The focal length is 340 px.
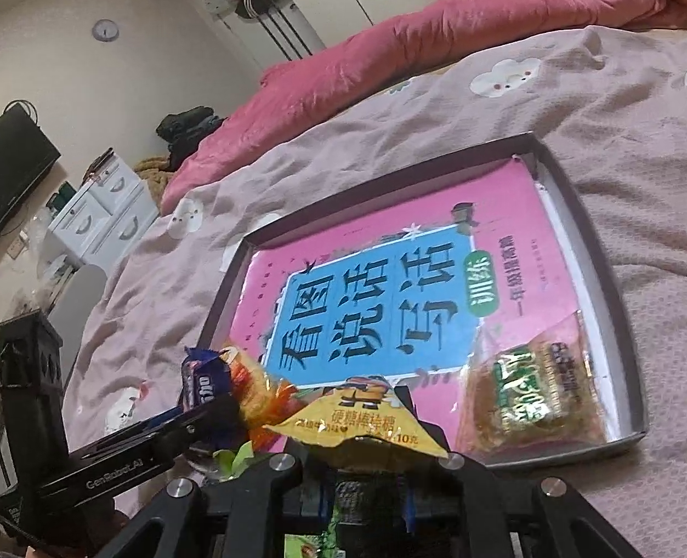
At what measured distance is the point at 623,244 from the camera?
0.479 feet

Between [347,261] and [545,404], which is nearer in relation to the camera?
[545,404]

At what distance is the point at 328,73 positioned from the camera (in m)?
0.592

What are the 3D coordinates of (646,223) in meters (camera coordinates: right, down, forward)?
(0.177, -0.039, 0.137)

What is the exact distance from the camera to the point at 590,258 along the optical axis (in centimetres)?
14.8

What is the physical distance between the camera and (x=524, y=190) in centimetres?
21.2

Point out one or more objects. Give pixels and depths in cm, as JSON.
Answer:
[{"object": "green label", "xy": [529, 392], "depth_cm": 11.3}, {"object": "yellow candy packet", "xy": [355, 423], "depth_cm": 8.1}]

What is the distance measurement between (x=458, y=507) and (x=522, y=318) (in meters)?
0.128

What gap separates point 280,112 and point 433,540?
0.714 m

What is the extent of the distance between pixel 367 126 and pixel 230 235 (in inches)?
8.92

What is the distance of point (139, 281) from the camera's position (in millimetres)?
519

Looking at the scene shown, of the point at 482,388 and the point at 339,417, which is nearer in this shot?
the point at 339,417

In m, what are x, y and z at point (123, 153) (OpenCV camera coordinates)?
(-1.382, -0.813, 1.681)

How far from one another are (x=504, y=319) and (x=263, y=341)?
0.625ft

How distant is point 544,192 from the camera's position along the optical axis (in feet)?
0.660

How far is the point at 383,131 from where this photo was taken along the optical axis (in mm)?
354

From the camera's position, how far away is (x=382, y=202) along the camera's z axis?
0.966ft
